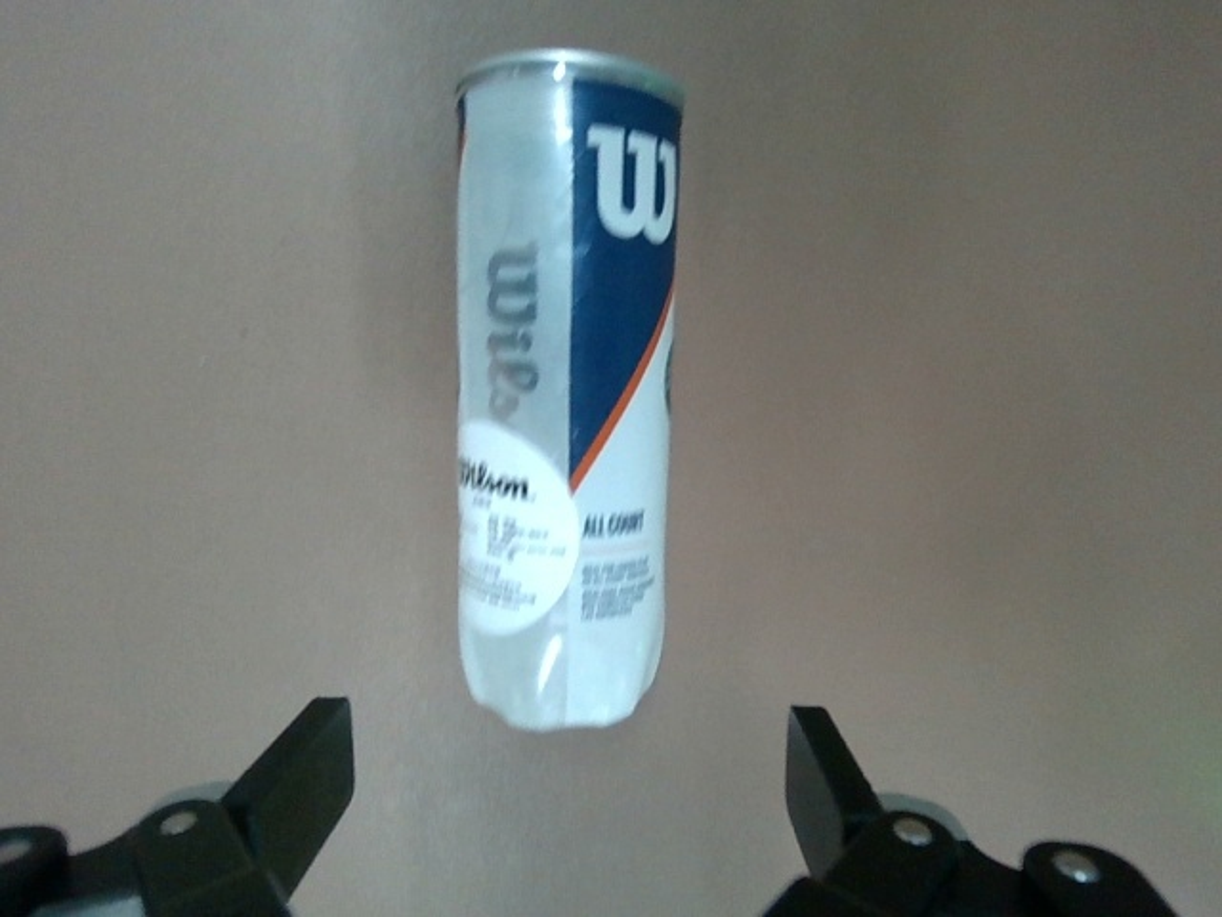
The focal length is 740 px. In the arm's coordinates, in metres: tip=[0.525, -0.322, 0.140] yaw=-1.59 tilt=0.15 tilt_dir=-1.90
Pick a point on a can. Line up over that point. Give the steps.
Can: at (566, 132)
Where the gripper would land: (551, 628)
Offset right in the picture ≈ 0.008 m
Offset up in the picture ≈ 0.151 m
Picture right, in the arm's axes = (cos(yaw), sin(yaw)) = (cos(-1.59), sin(-1.59)) = (-0.019, -1.000)
Picture up, in the arm's axes = (-sin(yaw), cos(yaw)) = (1.000, -0.019)
Move = offset right * picture right + offset up * picture up = 0.008 * (-0.019, -1.000) + 0.151 * (1.000, -0.019) = (0.151, -0.011) m
Target = tip + move = (0.525, -0.322) + (0.151, -0.011) = (0.676, -0.333) m
Distance to move = sqrt(0.151^2 + (-0.011)^2) = 0.151 m
Lined up before moving (within 0.02 m)? 0.151 >= 0.02, so no
